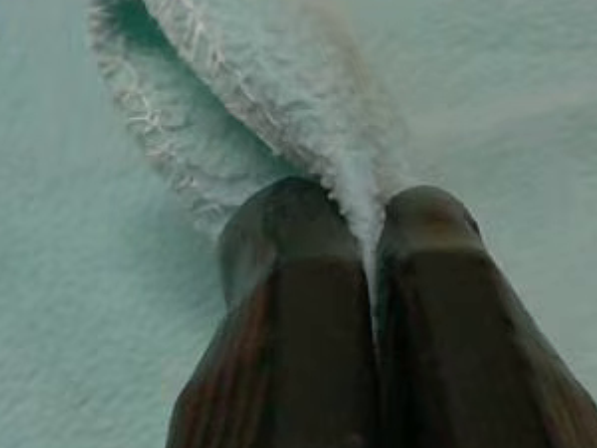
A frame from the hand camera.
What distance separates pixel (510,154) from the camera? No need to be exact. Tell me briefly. Looks like 15cm.
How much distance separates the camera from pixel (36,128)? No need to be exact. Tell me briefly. Approximately 15cm.
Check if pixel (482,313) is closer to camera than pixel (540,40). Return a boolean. True
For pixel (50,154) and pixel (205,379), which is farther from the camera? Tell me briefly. Pixel (50,154).
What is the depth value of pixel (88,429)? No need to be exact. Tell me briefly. I'd say 12cm.
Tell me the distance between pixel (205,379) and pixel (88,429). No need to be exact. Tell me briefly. Estimated: 6cm.
